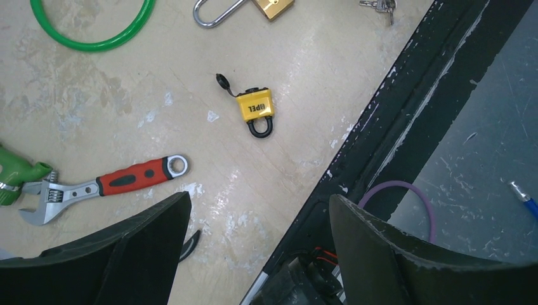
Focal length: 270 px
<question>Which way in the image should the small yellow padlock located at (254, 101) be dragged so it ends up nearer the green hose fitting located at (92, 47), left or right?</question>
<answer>left</answer>
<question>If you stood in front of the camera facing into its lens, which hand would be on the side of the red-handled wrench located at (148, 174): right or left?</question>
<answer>right</answer>
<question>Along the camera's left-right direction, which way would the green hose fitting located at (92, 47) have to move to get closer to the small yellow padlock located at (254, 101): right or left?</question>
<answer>right</answer>
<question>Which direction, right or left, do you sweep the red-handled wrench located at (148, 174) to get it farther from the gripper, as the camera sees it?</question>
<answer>left</answer>
